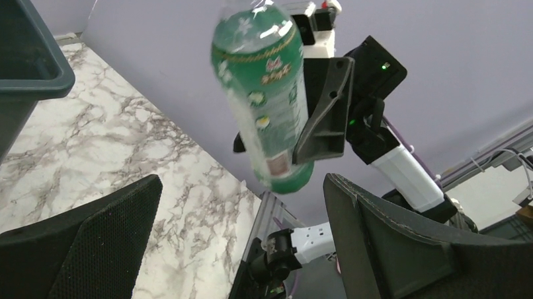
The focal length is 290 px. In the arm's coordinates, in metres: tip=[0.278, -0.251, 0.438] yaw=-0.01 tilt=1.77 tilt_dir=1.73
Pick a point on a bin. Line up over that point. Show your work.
Bin: pixel (22, 69)
Spot straight below the gripper: below the picture
Gap right in the picture ≈ -0.157 m
Gap up in the picture ≈ 0.130 m
Picture right, in the arm's axes = (cos(yaw), sin(yaw)) = (cos(-0.01), sin(-0.01)) = (1.000, -0.010)
Picture up, in the arm's axes = (-sin(yaw), cos(yaw)) = (0.010, 1.000)
Move = gap right * picture right + gap up * picture up = -0.157 * (1.000, -0.010) + 0.130 * (0.010, 1.000) = (-0.156, 0.132) m
Target = tip + move = (0.278, -0.251) + (-0.156, 0.132) = (0.122, -0.119) m
Distance to move = sqrt((-0.156)^2 + 0.132^2) = 0.204 m
Already lined up (within 0.02 m)? 0.204 >= 0.02, so no
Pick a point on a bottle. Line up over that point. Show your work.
Bottle: pixel (257, 45)
Spot straight below the gripper: below the picture
Gap right in the picture ≈ -0.025 m
Gap up in the picture ≈ 0.064 m
Picture right, in the arm's axes = (cos(yaw), sin(yaw)) = (cos(-0.01), sin(-0.01)) = (1.000, -0.010)
Picture up, in the arm's axes = (-sin(yaw), cos(yaw)) = (0.010, 1.000)
Move = gap right * picture right + gap up * picture up = -0.025 * (1.000, -0.010) + 0.064 * (0.010, 1.000) = (-0.024, 0.064) m
Target = tip + move = (0.278, -0.251) + (-0.024, 0.064) = (0.254, -0.187) m
Distance to move = sqrt((-0.024)^2 + 0.064^2) = 0.068 m
Already lined up (within 0.02 m)? 0.068 >= 0.02, so no
